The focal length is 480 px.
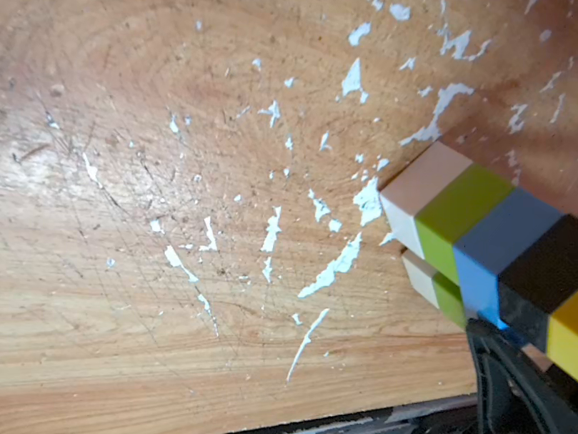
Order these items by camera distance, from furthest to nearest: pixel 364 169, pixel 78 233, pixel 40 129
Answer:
pixel 364 169
pixel 78 233
pixel 40 129

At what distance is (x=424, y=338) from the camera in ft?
1.068

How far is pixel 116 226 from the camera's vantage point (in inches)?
6.10

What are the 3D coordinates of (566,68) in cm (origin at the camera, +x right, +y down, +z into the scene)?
(11.7, -5.9, 24.4)

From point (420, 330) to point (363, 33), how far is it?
0.654 ft

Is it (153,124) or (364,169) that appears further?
(364,169)

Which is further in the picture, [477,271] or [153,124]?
[477,271]

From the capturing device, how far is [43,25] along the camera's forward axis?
0.375 ft

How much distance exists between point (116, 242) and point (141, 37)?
0.206ft

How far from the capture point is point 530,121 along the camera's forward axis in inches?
9.93

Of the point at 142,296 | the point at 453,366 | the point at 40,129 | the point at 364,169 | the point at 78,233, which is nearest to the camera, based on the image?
the point at 40,129

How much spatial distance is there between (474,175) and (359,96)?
58 mm

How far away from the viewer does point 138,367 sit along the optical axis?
0.644ft

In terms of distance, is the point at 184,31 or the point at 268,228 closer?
the point at 184,31

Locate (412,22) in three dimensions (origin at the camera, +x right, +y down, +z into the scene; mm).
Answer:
(39, -60, 181)

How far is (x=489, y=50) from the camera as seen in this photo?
210 mm

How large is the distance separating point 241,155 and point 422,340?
0.686 ft

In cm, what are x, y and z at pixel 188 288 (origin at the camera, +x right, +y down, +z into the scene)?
(-4.1, 2.7, 18.8)

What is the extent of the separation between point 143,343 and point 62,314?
40 mm

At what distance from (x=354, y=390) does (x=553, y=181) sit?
0.158m

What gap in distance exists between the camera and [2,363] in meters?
0.156

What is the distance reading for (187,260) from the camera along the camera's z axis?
180mm

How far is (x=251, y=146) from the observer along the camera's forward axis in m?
0.170
